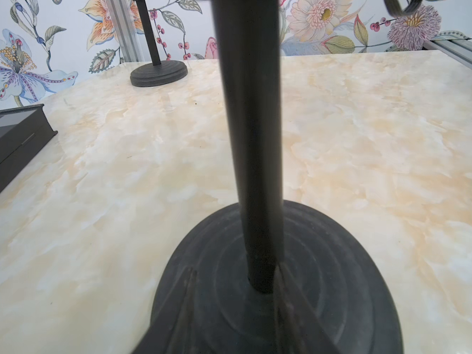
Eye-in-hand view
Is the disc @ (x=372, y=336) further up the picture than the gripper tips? No.
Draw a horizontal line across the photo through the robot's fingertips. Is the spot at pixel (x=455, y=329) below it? Yes.
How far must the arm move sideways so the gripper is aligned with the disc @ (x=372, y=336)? 5.3 cm right or so.
